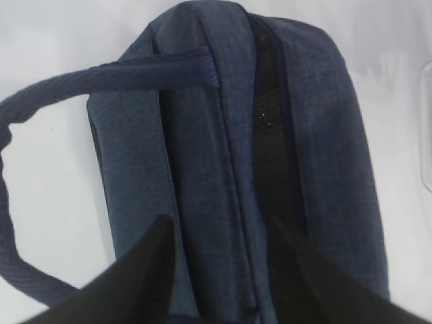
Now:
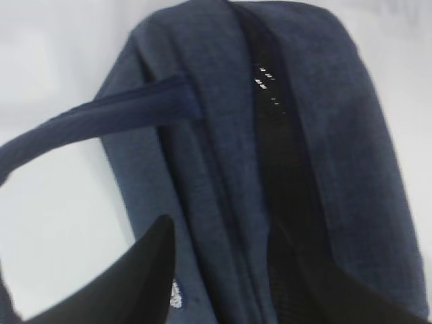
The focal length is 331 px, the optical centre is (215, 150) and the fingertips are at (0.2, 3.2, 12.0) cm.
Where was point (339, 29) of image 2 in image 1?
[331, 44]
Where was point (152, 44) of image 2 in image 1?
[177, 26]
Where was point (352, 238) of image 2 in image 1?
[327, 227]
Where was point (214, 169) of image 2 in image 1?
[222, 132]
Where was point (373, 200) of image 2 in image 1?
[347, 193]
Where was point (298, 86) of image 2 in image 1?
[293, 84]
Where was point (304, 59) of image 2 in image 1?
[301, 62]
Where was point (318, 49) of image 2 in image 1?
[313, 56]
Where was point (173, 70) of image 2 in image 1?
[197, 45]
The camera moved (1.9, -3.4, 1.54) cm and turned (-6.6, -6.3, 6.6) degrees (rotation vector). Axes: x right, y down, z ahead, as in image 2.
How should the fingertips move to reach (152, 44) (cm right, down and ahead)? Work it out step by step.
Same point in image 1: (177, 26)
Lens distortion: small
With the camera's turn undone = (177, 26) rotated by (6.6, 6.3, -6.6) degrees = (196, -15)
Parallax in y = -15 - 44 = -59 px
Pixels from centre = -15 - 150 = -165 px
Depth = (focal length * move down - pixels from centre * move ahead) / parallax = (331 * (-3.4) - (-165) * 1.54) / (-59) = (-1125.4 - (-254.1)) / (-59) = -871.3 / (-59) = 14.8 cm
Right of the camera = (x - centre x) * depth / focal length = (152 - 215) * 14.8 / 331 = -2.8 cm
Down from the camera = (y - centre y) * depth / focal length = (44 - 150) * 14.8 / 331 = -4.7 cm
From the fingertips = (right, down, depth) - fingertips = (-2.8, -4.7, 14.8) - (0.2, 3.2, 12.0) = (-3.0, -7.9, 2.8) cm
Would closing now pinch that exact spot? no
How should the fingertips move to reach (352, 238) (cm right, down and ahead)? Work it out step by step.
Same point in image 1: (327, 227)
Lens distortion: small
With the camera's turn undone = (327, 227) rotated by (6.6, 6.3, -6.6) degrees = (373, 175)
Parallax in y = 175 - 238 = -63 px
Pixels from centre = 175 - 150 = 25 px
Depth = (focal length * move down - pixels from centre * move ahead) / parallax = (331 * (-3.4) - 25 * 1.54) / (-63) = (-1125.4 - 38.5) / (-63) = -1163.9 / (-63) = 18.5 cm
Right of the camera = (x - centre x) * depth / focal length = (352 - 215) * 18.5 / 331 = 7.7 cm
Down from the camera = (y - centre y) * depth / focal length = (238 - 150) * 18.5 / 331 = 4.9 cm
From the fingertips = (right, down, depth) - fingertips = (7.7, 4.9, 18.5) - (0.2, 3.2, 12.0) = (7.5, 1.7, 6.5) cm
Would closing now pinch that exact spot? no
